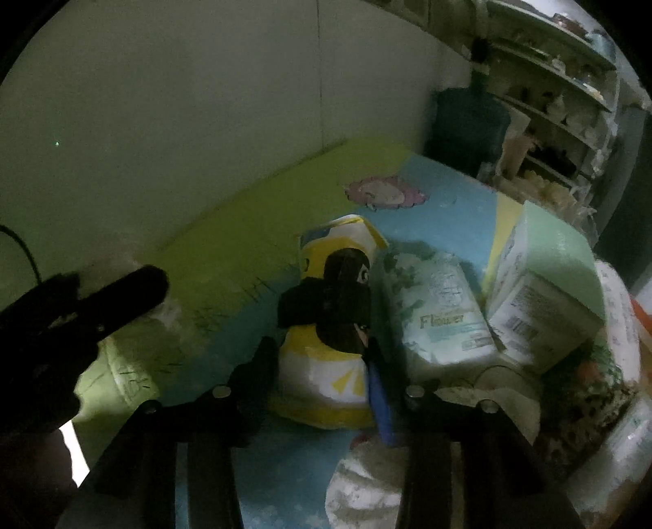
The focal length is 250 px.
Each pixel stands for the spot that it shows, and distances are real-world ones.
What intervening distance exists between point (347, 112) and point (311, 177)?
17.0 centimetres

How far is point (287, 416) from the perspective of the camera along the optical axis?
98 mm

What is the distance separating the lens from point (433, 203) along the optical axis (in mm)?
221

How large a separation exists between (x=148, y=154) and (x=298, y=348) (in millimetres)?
190

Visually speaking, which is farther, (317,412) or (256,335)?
(256,335)

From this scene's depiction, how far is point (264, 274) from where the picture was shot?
168mm

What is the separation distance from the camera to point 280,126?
0.248 m

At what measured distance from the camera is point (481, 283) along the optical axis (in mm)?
156

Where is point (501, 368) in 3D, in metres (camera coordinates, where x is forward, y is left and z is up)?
(0.095, -0.090, -0.045)

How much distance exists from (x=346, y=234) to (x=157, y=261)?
0.529 feet

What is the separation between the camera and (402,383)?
0.083 m

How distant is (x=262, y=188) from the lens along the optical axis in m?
0.246

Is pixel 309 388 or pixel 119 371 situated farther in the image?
pixel 119 371

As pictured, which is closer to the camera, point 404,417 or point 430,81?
point 404,417

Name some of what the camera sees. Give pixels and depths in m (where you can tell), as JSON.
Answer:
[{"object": "tissue pack marked Flower", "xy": [440, 313], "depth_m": 0.112}, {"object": "patterned cloth", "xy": [587, 391]}, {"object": "green-topped box", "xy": [546, 285]}]

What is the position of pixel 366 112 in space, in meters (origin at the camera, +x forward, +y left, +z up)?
(0.365, -0.081, 0.291)

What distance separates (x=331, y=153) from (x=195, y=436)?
329mm

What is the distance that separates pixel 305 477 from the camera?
0.290ft
